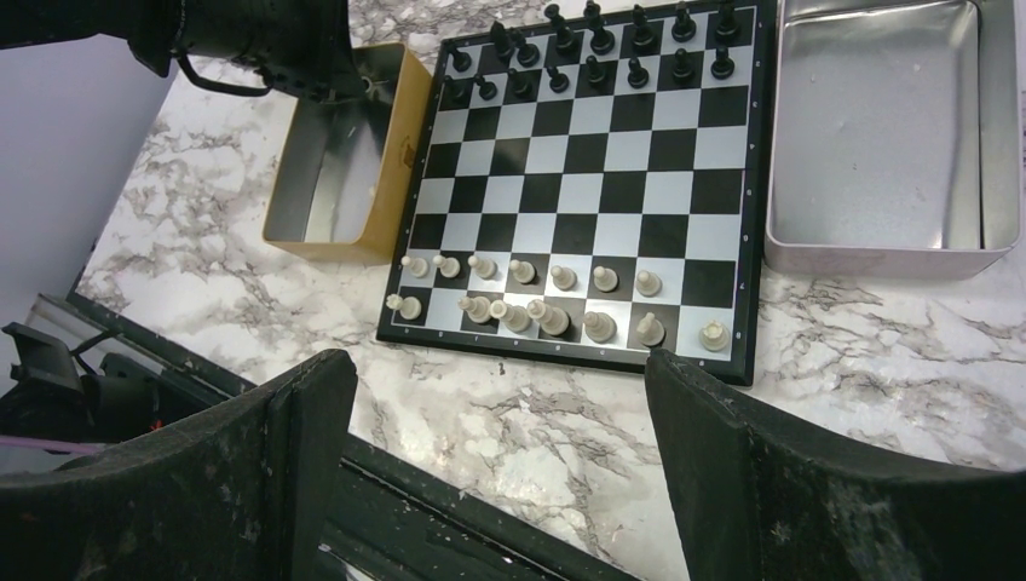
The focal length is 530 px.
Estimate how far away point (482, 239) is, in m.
0.409
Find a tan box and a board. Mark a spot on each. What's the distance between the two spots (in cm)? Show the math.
Tan box: pixel (336, 205), depth ≈ 49.8 cm
Board: pixel (582, 178), depth ≈ 38.8 cm
Gap across the image ≈ 21.9 cm
Depth gap = 49.8 - 38.8 = 11.0 cm
Total distance = √(gap across the image² + depth gap²) = √(21.9² + 11.0²) = 24.5 cm
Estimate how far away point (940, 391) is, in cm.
28.8
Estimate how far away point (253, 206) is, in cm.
55.0
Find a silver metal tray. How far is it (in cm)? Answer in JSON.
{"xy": [895, 115], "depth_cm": 33.0}
